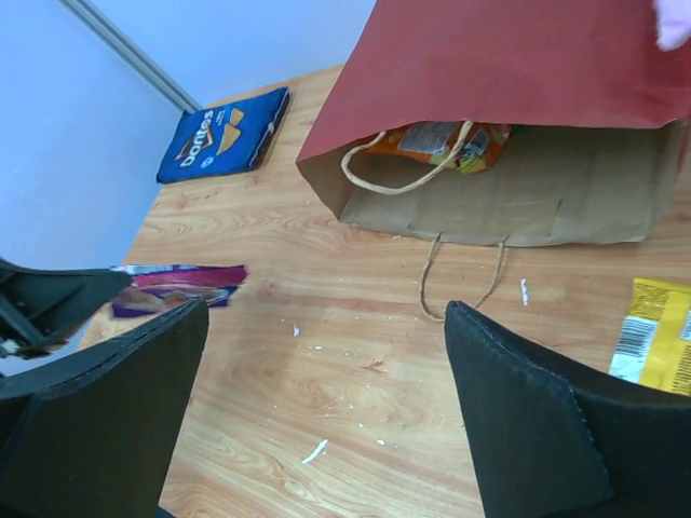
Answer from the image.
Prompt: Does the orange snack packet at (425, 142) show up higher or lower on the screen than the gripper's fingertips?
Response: Higher.

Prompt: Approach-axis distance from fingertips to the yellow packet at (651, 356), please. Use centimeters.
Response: Approximately 5.1 cm.

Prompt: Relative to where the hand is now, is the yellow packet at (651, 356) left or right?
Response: Right.

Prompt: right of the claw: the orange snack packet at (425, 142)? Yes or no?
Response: Yes.

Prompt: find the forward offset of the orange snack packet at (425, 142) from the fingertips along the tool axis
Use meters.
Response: Approximately 0.320 m.

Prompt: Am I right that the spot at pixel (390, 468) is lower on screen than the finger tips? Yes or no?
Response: Yes.

